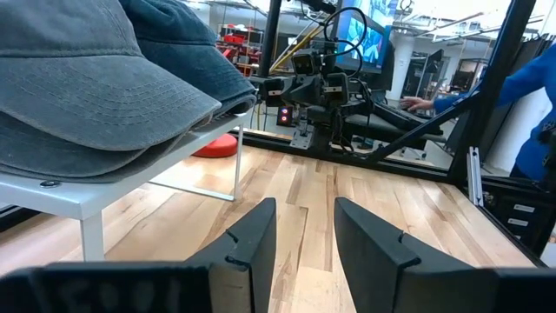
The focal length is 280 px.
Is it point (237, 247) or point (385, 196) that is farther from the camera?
point (385, 196)

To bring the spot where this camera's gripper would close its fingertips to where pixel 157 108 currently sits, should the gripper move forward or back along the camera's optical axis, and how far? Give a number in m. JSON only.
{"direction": "forward", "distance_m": 0.071}

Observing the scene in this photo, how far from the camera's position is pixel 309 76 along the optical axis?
0.58m

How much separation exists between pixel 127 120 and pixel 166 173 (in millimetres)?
388

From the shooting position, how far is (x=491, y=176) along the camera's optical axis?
70.7 centimetres

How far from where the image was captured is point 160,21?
0.951 ft

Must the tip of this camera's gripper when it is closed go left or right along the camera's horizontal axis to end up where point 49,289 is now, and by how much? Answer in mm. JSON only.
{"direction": "left", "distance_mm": 39}

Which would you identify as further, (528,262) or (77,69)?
(528,262)

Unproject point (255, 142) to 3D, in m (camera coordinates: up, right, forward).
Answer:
(0.042, -0.064, 0.727)

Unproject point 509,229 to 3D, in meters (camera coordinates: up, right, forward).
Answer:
(-0.179, 0.581, 0.707)

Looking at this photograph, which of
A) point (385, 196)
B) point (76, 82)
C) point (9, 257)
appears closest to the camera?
point (76, 82)

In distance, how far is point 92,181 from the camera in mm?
177

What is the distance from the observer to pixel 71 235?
35.1 cm

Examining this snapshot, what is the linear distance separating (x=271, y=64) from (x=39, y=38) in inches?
41.77

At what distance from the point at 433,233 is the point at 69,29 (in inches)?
20.20

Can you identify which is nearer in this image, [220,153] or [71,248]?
[71,248]

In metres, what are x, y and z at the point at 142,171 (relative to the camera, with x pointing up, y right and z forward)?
(-0.009, -0.094, 0.192)

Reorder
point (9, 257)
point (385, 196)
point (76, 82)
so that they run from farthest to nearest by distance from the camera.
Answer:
point (385, 196), point (9, 257), point (76, 82)

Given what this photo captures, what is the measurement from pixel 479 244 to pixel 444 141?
1.261ft

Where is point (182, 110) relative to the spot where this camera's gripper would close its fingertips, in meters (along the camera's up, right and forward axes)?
(0.051, -0.077, 0.081)

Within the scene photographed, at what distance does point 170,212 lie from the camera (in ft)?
1.38

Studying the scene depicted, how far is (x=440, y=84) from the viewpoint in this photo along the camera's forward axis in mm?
3540

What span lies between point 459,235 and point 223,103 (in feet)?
1.41

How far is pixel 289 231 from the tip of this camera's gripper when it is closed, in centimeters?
31.0

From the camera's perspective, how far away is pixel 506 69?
0.59 meters

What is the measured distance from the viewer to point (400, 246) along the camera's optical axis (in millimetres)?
66

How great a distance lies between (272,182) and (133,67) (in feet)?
1.26
